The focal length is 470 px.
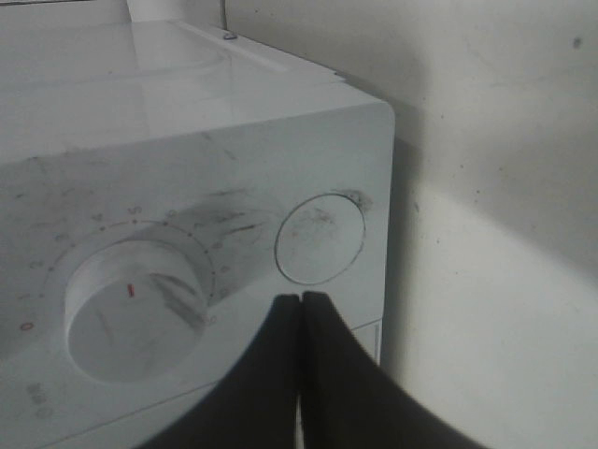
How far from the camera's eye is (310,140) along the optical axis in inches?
5.77

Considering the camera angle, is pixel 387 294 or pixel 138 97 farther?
pixel 387 294

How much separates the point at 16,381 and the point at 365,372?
0.355ft

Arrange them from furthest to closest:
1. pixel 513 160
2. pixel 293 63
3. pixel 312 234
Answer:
1. pixel 293 63
2. pixel 312 234
3. pixel 513 160

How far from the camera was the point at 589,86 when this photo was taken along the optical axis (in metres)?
0.114

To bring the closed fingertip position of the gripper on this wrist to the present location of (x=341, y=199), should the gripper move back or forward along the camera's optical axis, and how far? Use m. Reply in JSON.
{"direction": "forward", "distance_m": 0.040}

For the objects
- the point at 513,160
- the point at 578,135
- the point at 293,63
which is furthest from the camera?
the point at 293,63

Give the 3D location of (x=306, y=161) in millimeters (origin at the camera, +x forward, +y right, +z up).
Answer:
(148, 2, 14)

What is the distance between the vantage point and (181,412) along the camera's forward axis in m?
0.166

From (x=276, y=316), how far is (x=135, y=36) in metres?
0.255

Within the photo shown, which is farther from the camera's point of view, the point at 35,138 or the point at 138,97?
the point at 138,97

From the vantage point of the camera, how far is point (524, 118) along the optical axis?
13.3 centimetres

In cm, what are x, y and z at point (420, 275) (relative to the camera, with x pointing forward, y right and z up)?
(19.5, 5.1, -2.9)

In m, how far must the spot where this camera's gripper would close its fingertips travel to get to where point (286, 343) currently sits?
0.031

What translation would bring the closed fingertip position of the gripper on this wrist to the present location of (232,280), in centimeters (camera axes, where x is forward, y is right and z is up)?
(3.3, -2.2, 0.7)

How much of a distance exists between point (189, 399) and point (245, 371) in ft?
0.321

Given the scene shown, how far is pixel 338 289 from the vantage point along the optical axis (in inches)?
6.97

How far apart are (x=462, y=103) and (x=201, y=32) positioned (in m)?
0.224

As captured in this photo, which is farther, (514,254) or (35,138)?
(514,254)

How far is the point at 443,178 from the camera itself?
0.554ft

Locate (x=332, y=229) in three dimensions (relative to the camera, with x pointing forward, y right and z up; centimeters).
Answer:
(16.4, 1.2, -0.8)

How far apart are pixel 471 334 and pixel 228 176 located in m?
0.107

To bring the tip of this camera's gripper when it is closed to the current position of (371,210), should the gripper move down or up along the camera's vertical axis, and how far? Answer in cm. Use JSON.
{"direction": "up", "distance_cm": 3.0}

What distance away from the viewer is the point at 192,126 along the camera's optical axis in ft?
0.436

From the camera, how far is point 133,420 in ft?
0.518

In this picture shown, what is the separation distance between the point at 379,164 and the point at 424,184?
0.090 ft

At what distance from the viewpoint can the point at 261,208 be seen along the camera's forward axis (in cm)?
14.7
